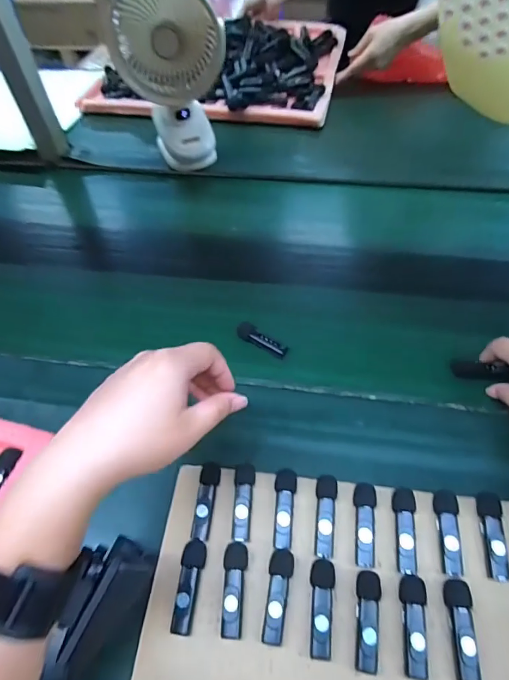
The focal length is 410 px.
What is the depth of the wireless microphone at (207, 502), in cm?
36.7
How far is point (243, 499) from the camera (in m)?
0.358
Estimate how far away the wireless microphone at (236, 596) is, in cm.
32.8
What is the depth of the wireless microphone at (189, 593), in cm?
32.9
